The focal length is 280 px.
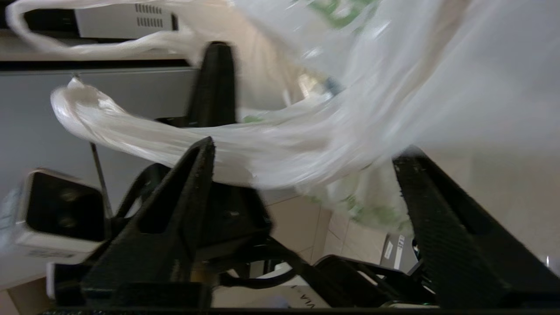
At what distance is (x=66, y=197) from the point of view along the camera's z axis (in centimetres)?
16.5

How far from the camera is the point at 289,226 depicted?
1562mm

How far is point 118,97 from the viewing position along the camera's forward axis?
32.24 inches

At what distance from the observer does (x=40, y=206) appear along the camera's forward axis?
15.3 centimetres
